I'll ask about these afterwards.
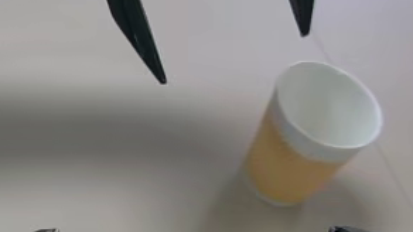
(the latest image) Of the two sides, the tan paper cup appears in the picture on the right.
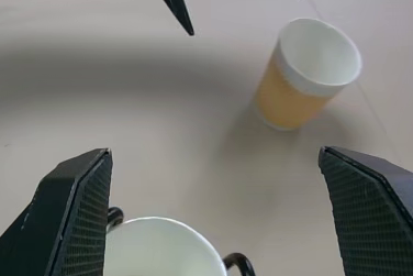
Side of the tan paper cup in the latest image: right.
